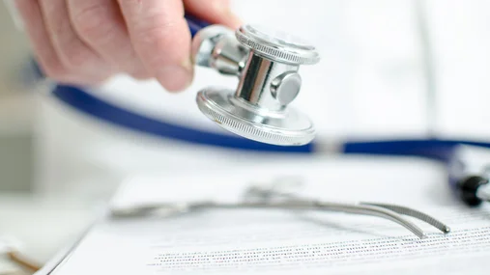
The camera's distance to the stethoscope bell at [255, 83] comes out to 12.0 inches.
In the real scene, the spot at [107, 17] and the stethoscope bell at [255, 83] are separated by 2.9 inches, point to point.
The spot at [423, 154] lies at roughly 17.5 inches from the camera.
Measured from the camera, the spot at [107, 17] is 13.3 inches away.
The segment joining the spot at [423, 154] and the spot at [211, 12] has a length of 6.5 inches.
